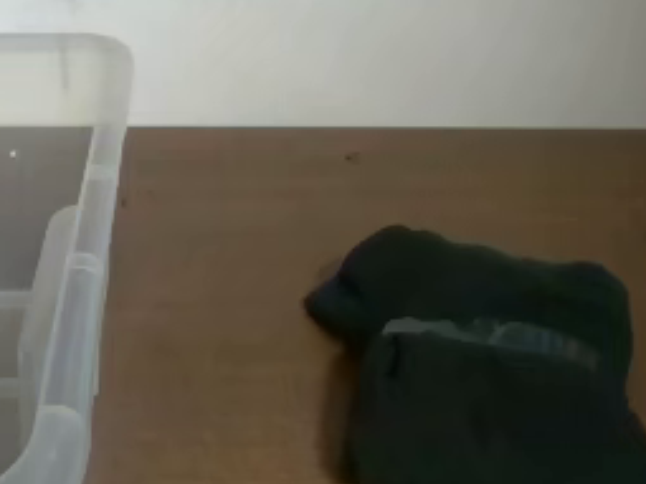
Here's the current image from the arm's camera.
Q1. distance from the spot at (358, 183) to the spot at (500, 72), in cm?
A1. 16.4 cm

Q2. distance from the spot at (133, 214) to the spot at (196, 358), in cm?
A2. 14.7 cm

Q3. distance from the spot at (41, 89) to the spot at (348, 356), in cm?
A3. 19.0 cm

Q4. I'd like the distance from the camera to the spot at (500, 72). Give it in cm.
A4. 64.3 cm

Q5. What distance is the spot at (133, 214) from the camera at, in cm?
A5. 49.9 cm

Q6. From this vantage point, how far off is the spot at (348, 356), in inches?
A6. 15.6 in

